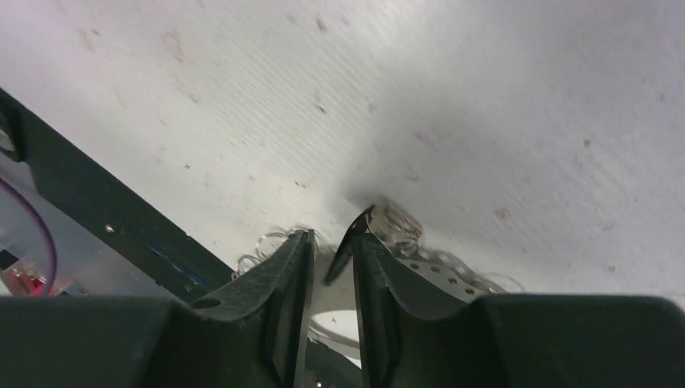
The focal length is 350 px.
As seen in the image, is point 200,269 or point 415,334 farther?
point 200,269

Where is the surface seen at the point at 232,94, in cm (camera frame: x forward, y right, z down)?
(15.5, -4.8, -4.4)

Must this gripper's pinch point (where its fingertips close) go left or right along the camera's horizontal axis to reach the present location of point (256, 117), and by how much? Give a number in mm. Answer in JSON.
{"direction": "left", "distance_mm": 35}

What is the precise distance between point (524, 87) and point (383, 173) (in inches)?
2.43

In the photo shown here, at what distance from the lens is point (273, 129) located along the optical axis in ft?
0.519

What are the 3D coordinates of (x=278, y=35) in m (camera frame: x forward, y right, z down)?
(0.127, -0.023, -0.057)

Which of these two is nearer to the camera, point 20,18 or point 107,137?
point 20,18

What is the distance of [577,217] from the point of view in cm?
12.3

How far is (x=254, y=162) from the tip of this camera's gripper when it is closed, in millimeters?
60

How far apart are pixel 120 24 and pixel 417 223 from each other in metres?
0.161

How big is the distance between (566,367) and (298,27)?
0.401ft

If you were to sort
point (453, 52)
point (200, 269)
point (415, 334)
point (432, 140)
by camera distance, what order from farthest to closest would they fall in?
point (200, 269)
point (432, 140)
point (453, 52)
point (415, 334)

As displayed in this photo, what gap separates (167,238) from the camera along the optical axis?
0.281 metres

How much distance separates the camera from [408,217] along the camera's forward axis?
0.515 ft

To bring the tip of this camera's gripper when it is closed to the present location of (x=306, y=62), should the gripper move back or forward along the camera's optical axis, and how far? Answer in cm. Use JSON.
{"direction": "back", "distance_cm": 2.0}

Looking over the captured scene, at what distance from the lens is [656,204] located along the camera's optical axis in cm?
10.9

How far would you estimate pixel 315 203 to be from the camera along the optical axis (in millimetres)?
178

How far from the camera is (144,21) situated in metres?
0.150

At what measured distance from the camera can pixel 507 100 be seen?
108mm

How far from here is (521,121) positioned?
11.1 cm

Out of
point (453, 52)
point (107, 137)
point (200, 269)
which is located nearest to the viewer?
point (453, 52)

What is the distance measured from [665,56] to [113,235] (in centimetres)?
39.0

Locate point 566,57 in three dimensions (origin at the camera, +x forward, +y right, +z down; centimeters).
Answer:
(9.5, 6.2, -3.7)

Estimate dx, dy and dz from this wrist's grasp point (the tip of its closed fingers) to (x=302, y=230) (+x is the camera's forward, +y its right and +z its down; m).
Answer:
(0.048, -0.018, 0.003)

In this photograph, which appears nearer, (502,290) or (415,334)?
(415,334)

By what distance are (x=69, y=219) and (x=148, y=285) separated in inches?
4.12
